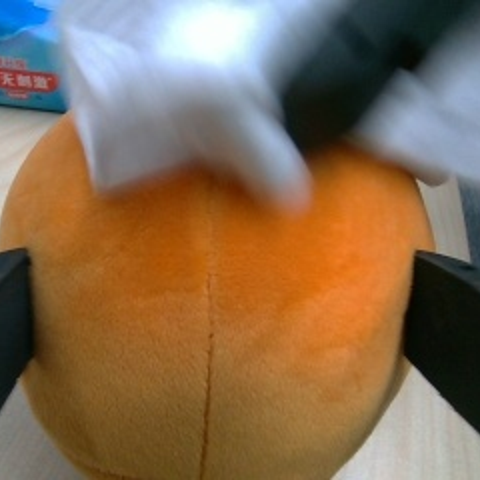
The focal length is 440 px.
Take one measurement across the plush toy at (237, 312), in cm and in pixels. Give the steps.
True size ≈ 6.9 cm
Endpoints: (33, 292), (400, 329)
Apparent size = √((400 - 33)² + (329 - 292)²) = 369 px
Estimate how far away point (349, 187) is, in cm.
7.4
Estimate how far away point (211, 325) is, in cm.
6.8
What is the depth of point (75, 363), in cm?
7.5
